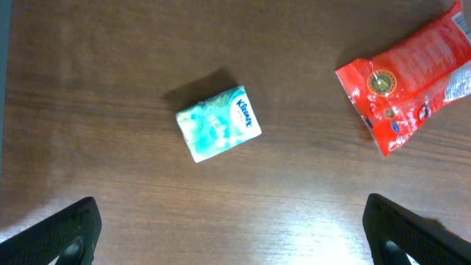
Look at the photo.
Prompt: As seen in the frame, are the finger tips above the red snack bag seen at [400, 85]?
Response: No.

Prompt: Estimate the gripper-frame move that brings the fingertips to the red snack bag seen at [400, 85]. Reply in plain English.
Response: The hand-frame displacement from the fingertips to the red snack bag seen at [400, 85] is 0.181 m to the right, 0.026 m down and 0.205 m forward.

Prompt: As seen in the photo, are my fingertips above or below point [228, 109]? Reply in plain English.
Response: In the photo, the fingertips are below point [228, 109].

